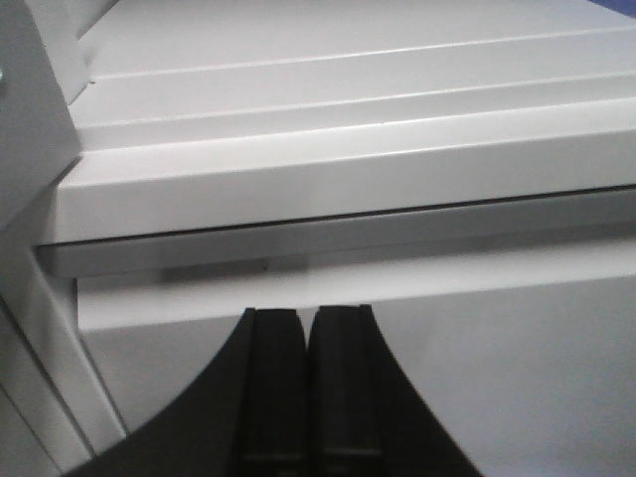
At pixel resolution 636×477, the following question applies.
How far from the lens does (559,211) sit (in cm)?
18.8

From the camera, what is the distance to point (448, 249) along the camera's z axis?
208mm

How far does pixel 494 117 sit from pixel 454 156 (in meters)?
0.027

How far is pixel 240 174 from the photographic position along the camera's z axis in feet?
0.553

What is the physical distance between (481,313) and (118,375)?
16.1 centimetres

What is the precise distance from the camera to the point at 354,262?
208mm

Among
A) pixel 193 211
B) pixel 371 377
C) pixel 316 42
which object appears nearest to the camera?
pixel 371 377

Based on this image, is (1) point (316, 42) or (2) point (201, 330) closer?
(2) point (201, 330)

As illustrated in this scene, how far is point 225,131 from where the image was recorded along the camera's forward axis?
18.5 centimetres

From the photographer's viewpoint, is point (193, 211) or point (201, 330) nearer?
point (193, 211)

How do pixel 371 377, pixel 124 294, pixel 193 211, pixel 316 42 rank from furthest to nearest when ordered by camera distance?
pixel 316 42 → pixel 124 294 → pixel 193 211 → pixel 371 377

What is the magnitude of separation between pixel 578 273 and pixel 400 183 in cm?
9.3

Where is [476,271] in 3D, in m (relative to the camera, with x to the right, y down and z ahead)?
(0.072, 0.023, 0.207)

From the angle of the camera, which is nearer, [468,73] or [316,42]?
[468,73]

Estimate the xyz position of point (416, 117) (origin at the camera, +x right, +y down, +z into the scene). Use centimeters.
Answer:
(4.2, -3.8, 18.6)

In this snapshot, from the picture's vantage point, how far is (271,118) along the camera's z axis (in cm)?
18.4

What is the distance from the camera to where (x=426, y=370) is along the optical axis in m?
0.232

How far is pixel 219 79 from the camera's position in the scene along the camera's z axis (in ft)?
0.718

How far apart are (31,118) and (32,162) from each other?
1.3 cm

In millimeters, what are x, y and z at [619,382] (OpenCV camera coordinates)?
(152, 80, 239)

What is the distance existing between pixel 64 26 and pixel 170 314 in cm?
12.7

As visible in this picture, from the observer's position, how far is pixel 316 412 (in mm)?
79

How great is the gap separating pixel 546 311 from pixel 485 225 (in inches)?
2.25
